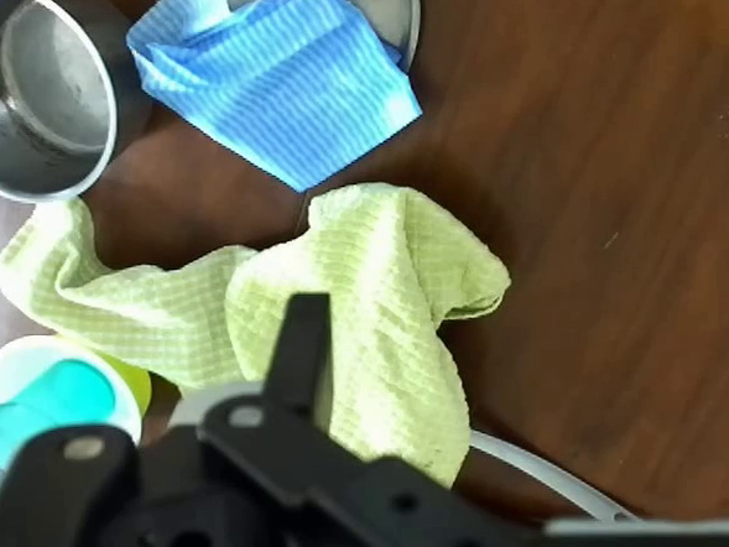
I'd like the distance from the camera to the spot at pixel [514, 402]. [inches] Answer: Roughly 27.8 inches.
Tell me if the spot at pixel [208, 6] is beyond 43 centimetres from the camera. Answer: Yes.
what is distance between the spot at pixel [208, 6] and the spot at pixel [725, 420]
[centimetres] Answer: Roughly 46.6 centimetres.
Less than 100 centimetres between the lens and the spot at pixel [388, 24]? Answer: Yes.
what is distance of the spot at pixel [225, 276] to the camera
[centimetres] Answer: Around 71.1 centimetres.
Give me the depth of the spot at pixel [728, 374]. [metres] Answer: Depth: 0.647 metres.
